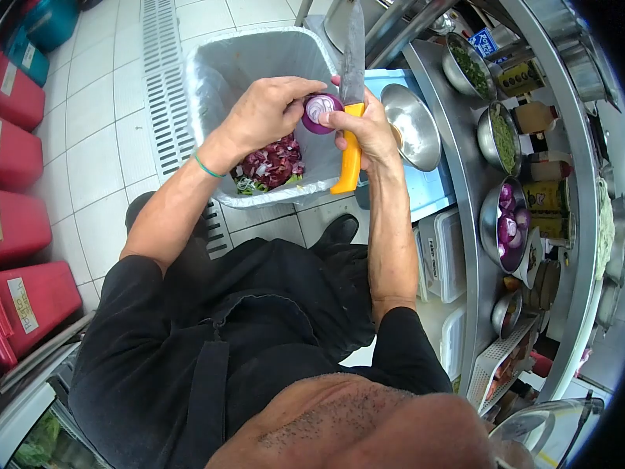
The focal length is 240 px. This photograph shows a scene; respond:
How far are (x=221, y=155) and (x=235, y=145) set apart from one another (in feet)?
0.069

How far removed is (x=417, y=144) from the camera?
1.564 feet

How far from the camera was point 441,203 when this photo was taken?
0.541 metres

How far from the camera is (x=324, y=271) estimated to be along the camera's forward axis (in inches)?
19.49

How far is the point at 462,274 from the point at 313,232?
1.810 feet

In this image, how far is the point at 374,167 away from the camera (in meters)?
0.319

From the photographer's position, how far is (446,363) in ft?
1.897

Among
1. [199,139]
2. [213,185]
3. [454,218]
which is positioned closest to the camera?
[213,185]

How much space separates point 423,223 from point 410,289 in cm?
34.1

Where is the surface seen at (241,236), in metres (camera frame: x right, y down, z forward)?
(-0.256, 0.007, 0.841)

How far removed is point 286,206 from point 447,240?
1.834 feet

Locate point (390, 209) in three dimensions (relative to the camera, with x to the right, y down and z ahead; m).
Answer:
(0.113, -0.035, 0.330)

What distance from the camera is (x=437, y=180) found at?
1.790 feet

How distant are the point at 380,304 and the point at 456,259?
0.374 meters

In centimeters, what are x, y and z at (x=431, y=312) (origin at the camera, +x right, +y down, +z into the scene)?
(38.5, 24.4, 66.9)

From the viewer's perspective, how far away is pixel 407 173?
516 mm

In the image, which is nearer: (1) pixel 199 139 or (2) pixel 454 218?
(1) pixel 199 139

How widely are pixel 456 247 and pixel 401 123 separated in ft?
1.191

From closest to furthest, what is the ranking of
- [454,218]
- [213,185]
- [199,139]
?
[213,185], [199,139], [454,218]

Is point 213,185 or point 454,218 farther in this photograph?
point 454,218

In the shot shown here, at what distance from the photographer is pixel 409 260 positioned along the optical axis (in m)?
0.347

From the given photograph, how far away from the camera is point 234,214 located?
82.5 cm
